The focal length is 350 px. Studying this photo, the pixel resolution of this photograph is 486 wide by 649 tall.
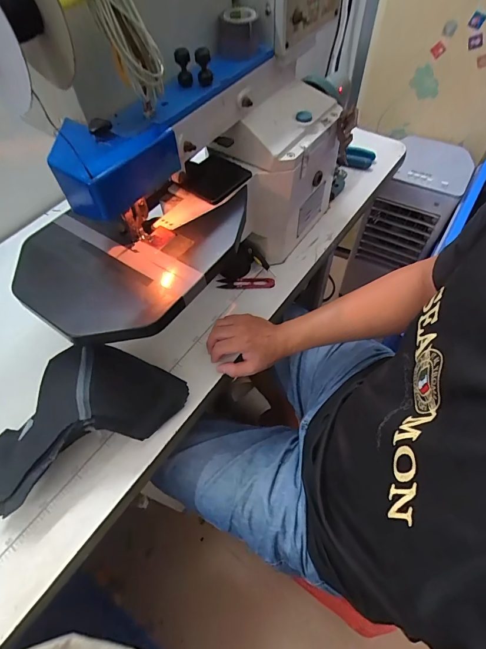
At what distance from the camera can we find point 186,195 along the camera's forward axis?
0.48 m

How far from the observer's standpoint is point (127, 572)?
960mm

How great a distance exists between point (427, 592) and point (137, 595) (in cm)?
99.8

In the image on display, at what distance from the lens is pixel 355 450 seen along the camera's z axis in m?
0.40

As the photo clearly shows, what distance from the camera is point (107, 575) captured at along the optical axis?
0.94 metres

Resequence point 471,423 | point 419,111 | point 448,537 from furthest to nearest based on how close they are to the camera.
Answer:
1. point 419,111
2. point 471,423
3. point 448,537

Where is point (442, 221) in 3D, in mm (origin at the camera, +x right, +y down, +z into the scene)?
(537, -279, 948)

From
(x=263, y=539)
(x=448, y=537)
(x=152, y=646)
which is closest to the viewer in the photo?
(x=448, y=537)

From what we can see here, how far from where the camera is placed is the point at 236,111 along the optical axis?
1.561ft

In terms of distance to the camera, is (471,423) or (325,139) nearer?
(471,423)

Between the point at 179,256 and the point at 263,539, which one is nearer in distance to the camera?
the point at 179,256

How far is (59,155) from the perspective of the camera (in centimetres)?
31.4

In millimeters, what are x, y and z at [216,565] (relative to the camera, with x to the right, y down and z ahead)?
(-78, 699, 1022)

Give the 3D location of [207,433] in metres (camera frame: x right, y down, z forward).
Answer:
(-0.060, 0.183, 0.588)

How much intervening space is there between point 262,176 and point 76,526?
0.52 metres

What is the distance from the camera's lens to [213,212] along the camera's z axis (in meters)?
0.47

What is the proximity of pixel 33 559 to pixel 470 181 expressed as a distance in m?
1.16

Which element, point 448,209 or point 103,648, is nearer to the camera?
point 103,648

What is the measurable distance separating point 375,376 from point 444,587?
0.28 metres

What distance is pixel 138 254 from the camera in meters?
0.43

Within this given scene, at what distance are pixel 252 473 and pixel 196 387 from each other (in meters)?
0.15

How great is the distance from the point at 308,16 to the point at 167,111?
25.9 centimetres

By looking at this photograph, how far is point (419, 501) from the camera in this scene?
241 mm
